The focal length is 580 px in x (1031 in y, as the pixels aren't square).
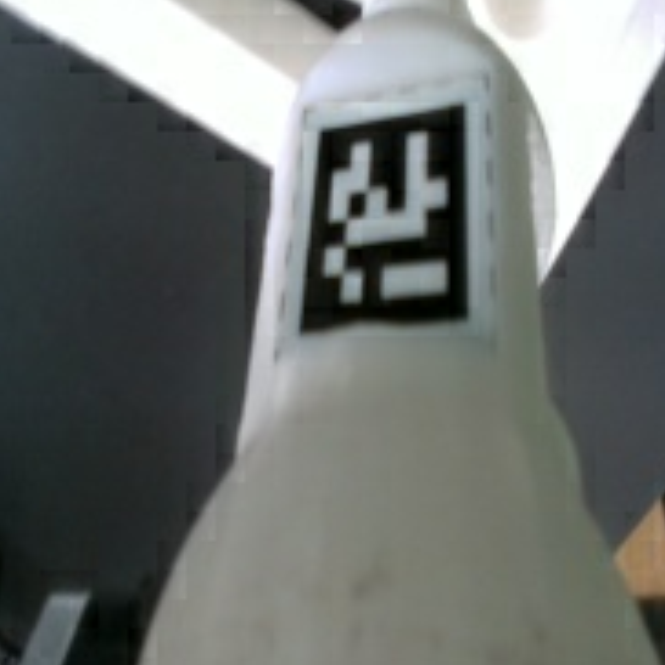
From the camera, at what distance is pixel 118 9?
0.176 metres

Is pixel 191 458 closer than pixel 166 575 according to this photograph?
Yes

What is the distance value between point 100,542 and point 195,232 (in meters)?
0.150

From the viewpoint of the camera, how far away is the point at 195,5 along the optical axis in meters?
0.180

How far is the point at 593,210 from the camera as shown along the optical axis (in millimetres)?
245

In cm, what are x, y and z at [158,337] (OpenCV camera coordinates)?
(-8.2, 0.1, 27.3)

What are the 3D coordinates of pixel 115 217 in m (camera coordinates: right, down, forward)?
(-0.092, -0.027, 0.245)

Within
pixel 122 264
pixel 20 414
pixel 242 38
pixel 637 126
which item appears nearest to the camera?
pixel 242 38

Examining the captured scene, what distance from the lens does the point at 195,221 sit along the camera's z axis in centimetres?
24.6

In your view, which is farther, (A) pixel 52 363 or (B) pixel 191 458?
(B) pixel 191 458

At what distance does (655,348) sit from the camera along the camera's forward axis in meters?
0.279

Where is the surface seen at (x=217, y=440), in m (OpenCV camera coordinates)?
(-0.060, 0.032, 0.303)

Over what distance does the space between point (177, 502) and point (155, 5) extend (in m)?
0.187

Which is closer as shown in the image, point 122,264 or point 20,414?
point 122,264

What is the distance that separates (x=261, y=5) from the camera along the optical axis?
0.643ft

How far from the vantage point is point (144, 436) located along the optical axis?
0.301 m

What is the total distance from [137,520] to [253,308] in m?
0.118

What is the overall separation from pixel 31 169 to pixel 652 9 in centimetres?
22.8

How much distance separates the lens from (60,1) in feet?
0.571

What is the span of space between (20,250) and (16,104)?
0.043 metres

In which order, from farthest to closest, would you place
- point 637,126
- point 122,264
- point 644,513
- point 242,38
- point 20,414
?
point 644,513
point 20,414
point 122,264
point 637,126
point 242,38

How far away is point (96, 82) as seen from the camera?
0.719ft

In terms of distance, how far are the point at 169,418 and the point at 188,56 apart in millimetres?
141
